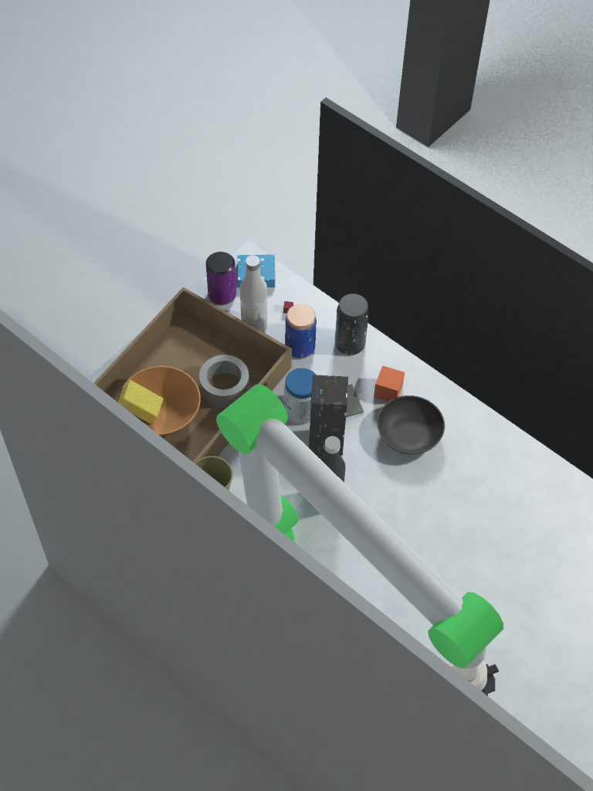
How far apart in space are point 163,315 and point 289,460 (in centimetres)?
77.7

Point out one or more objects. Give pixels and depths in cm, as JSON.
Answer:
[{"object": "box", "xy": [327, 411], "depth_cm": 250.7}]

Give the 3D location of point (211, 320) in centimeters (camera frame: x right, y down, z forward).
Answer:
(-19.5, -17.2, 283.8)

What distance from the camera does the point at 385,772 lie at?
2337 mm

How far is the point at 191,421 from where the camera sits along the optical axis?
106.66 inches

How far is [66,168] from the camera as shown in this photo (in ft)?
12.93

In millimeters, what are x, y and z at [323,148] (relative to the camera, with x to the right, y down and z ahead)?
(67, -600, 3015)

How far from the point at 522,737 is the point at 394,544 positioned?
1.384 feet

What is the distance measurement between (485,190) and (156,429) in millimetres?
1682

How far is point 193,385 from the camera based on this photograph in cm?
270.4

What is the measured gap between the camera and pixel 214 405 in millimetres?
2729

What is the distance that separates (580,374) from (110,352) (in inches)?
53.87

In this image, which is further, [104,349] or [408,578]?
[104,349]

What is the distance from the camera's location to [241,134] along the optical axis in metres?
4.03

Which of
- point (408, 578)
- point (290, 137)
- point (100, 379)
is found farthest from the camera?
point (290, 137)

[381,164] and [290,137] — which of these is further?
[290,137]

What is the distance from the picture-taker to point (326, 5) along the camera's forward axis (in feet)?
14.36

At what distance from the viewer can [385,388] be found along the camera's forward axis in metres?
2.71
